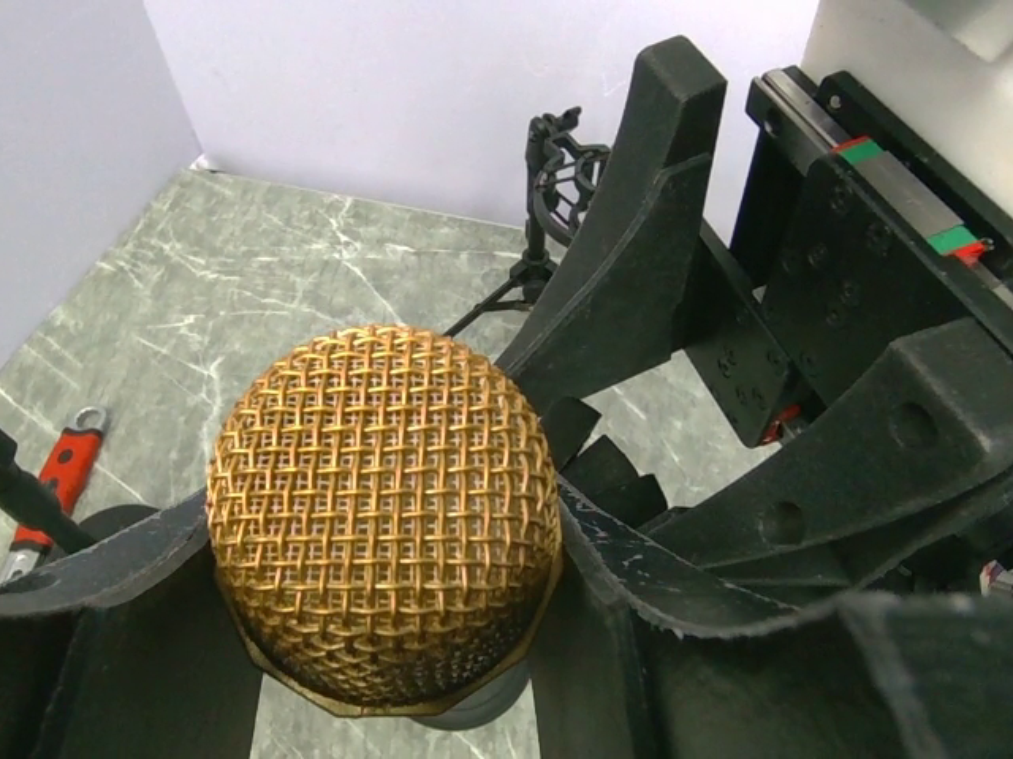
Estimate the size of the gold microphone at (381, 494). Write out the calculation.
True size ≈ 5.7 cm
Opposite edges: (366, 328), (401, 714)
Size in the image = √((401 - 366)² + (714 - 328)²) = 388 px
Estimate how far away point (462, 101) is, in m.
0.644
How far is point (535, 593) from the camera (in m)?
0.097
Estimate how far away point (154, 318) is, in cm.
65.0
